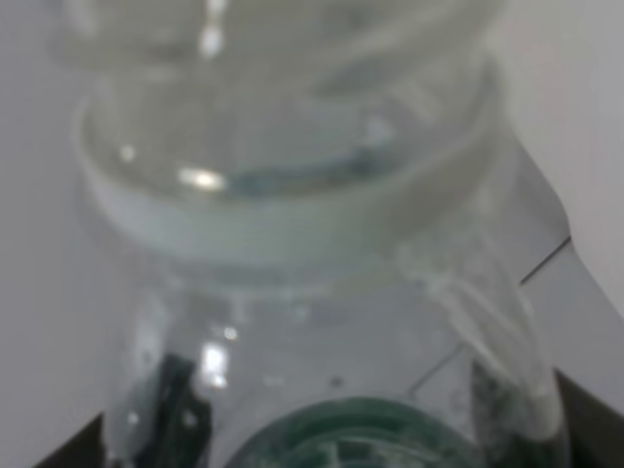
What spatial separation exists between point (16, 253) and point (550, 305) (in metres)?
0.30

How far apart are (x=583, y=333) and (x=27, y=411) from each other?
0.32 m

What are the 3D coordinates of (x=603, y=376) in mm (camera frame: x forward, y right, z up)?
(388, 189, -95)

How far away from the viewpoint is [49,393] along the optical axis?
0.28 meters

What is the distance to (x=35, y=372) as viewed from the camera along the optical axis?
0.28 meters

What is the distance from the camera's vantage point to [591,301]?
378 millimetres

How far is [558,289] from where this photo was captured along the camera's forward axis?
0.37 m

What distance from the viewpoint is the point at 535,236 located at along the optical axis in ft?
1.15

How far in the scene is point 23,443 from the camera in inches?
11.16

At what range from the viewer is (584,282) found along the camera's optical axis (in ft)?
1.23

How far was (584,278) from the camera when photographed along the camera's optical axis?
0.37 m

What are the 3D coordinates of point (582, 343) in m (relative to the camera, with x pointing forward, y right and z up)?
(0.384, 0.174, -0.073)

